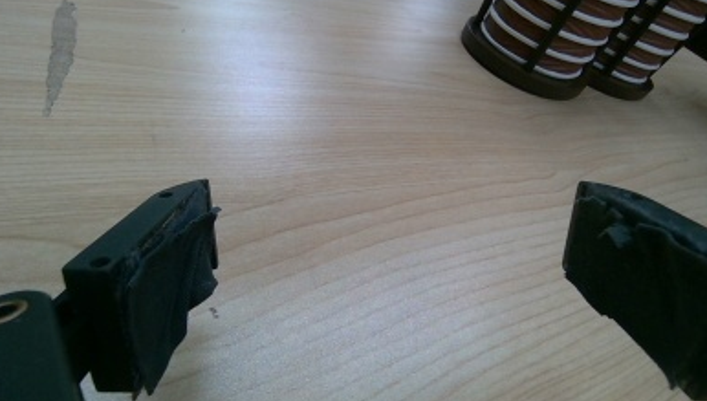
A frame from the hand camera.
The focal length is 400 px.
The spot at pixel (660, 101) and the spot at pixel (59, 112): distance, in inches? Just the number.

18.4

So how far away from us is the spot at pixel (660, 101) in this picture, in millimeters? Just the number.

375

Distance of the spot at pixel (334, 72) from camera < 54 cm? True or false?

true

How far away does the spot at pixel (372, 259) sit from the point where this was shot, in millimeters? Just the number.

150

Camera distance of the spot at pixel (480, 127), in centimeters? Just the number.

23.9

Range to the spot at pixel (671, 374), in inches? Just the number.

2.8

